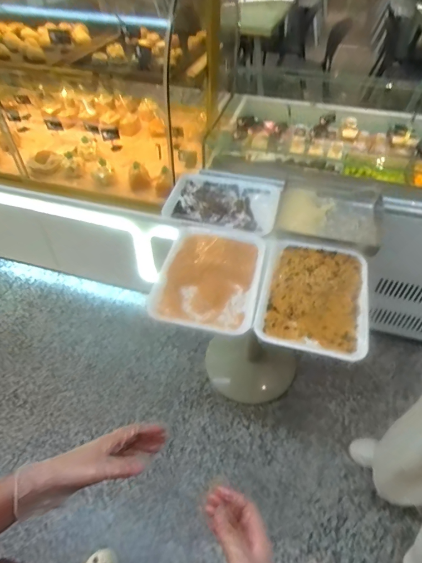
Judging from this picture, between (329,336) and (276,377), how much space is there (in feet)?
2.837

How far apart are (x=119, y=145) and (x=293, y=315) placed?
60.42 inches

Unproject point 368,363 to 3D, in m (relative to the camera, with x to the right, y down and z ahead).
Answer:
(0.783, 0.408, 1.764)

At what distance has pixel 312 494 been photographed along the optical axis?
4.446 ft

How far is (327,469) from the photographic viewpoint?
55.44 inches

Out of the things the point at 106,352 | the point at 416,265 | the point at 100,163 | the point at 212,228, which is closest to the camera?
the point at 212,228

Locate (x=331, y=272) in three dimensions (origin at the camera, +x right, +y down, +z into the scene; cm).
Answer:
(36.2, -2.8, 106.8)

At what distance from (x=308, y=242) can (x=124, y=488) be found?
116.0 centimetres

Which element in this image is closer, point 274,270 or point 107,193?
point 274,270

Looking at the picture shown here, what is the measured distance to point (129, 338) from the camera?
74.21 inches

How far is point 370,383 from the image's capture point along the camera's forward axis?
1.700 meters

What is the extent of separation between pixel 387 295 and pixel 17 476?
5.152ft

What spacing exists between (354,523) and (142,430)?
3.906 feet

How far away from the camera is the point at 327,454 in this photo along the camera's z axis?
144.7cm

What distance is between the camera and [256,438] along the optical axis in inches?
59.11

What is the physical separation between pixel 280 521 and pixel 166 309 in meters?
0.942

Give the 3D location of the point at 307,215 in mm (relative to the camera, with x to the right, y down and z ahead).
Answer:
(345, -236, 1270)

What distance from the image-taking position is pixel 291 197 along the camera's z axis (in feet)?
4.284

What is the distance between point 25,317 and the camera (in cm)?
210.2

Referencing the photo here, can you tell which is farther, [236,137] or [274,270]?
[236,137]

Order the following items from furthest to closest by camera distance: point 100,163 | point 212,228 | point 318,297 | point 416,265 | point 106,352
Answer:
point 106,352 → point 100,163 → point 416,265 → point 212,228 → point 318,297

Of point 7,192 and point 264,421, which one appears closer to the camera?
point 264,421

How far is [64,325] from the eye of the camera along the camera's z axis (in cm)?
199.3
